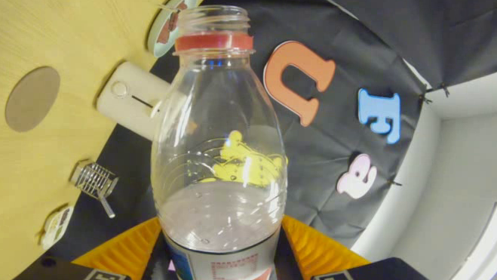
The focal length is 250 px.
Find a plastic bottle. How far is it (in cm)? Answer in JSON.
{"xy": [219, 162], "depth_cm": 9.5}
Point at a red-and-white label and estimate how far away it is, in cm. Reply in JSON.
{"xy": [222, 278], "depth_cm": 10.0}
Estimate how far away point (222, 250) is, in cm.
9.6
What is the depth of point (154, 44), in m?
0.57
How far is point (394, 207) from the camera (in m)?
1.31
